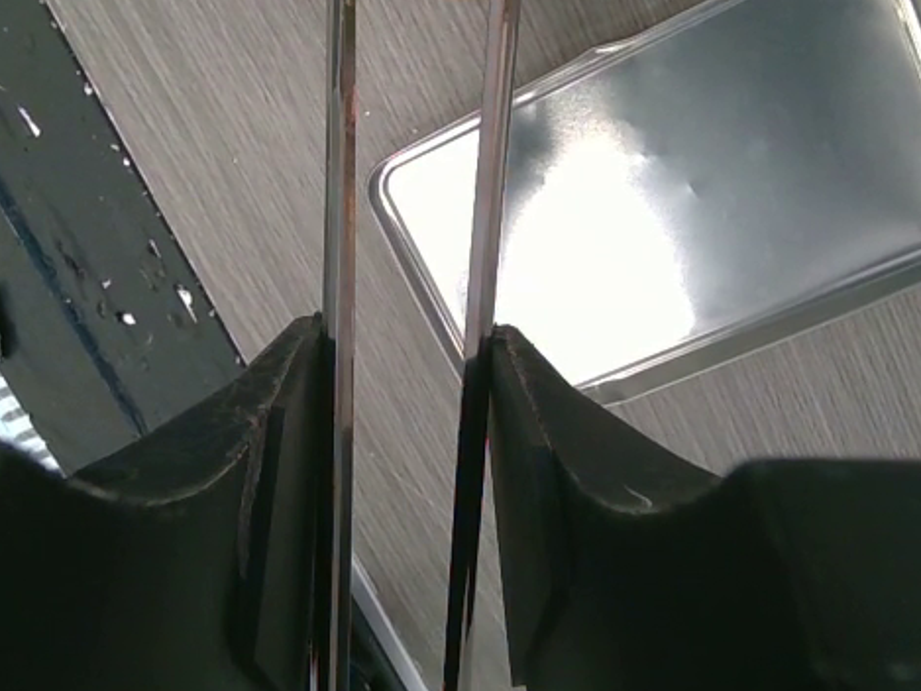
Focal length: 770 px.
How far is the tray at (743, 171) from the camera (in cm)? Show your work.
True size ≈ 12.3 cm
Opposite edges: (660, 25), (790, 335)
Size in the image = √((790 - 660)² + (335 - 25)²) = 336 px
Distance from the camera = focal length × true size / size in the image = 770 × 12.3 / 336 = 28.2 cm
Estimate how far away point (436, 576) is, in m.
0.336
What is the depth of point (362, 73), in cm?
28.1
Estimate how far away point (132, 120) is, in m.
0.299
